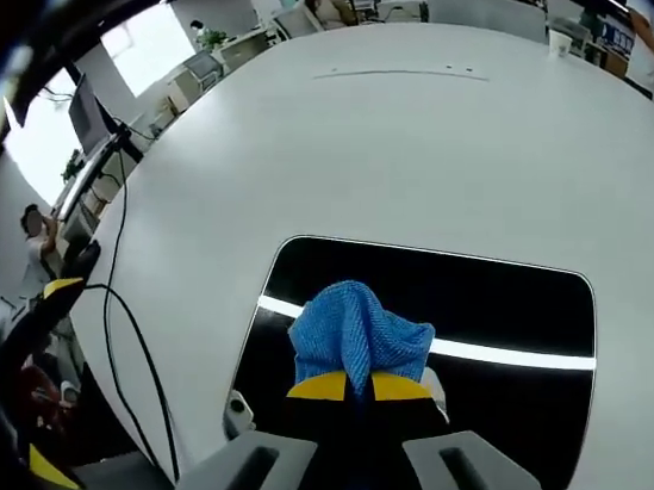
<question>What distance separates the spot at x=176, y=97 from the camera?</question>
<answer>3.166 meters</answer>
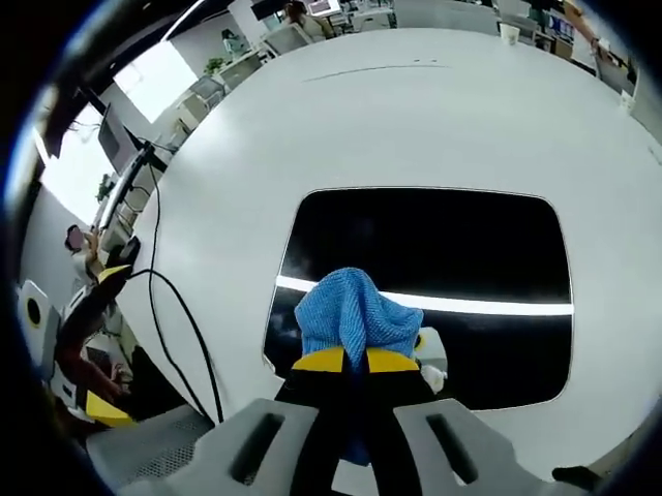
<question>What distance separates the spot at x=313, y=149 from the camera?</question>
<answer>0.238 meters</answer>
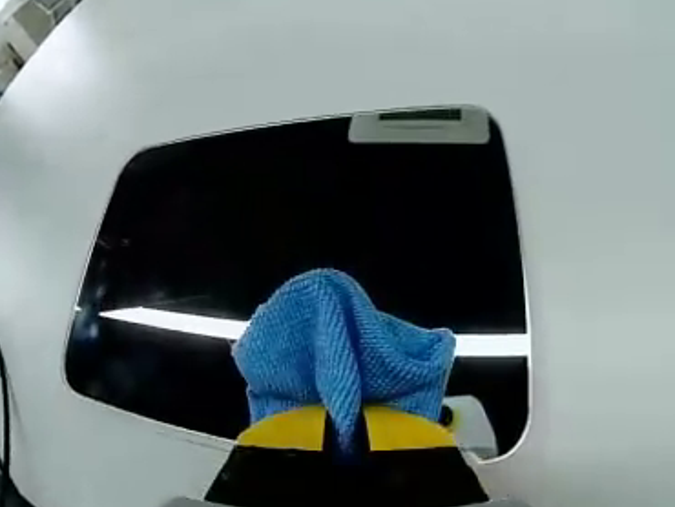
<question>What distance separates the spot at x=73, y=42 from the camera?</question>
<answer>0.446 meters</answer>
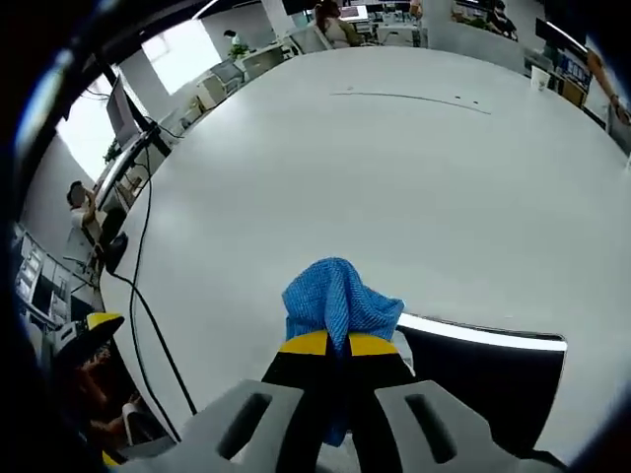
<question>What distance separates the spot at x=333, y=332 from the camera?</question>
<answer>0.099 meters</answer>
